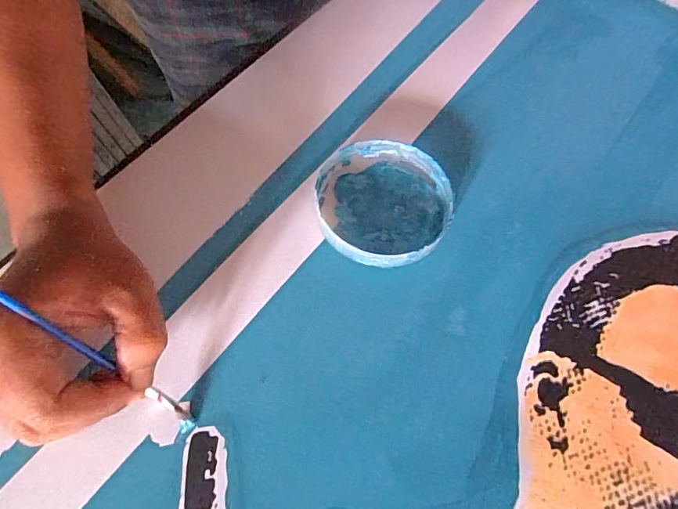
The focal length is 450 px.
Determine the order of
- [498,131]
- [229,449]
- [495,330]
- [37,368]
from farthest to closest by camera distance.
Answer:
[498,131] > [495,330] > [229,449] > [37,368]

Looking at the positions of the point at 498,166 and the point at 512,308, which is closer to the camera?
the point at 512,308

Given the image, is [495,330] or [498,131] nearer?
[495,330]

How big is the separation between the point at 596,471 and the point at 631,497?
0.064ft

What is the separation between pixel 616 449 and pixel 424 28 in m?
0.339

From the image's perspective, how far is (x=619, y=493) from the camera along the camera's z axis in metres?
0.227

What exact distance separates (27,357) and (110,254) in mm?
61

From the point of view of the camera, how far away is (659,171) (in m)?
0.328

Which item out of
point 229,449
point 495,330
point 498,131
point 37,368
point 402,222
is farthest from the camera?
point 498,131

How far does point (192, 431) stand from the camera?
0.776 feet

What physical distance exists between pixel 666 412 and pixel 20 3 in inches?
17.15

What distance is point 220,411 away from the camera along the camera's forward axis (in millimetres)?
242

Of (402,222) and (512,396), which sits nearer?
(512,396)

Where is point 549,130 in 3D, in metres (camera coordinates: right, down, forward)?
(0.162, -0.096, 0.344)

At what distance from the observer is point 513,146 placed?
0.333 metres

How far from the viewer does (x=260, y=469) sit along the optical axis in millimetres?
230

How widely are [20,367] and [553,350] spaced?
266 mm

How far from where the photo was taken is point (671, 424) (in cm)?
24.3

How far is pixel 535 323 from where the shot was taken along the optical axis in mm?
269

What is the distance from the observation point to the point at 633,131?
1.127ft

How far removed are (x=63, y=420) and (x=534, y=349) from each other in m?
0.242

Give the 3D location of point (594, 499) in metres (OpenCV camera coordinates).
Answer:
(0.129, 0.123, 0.225)

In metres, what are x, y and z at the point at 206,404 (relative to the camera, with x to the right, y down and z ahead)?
(-0.072, 0.081, 0.243)
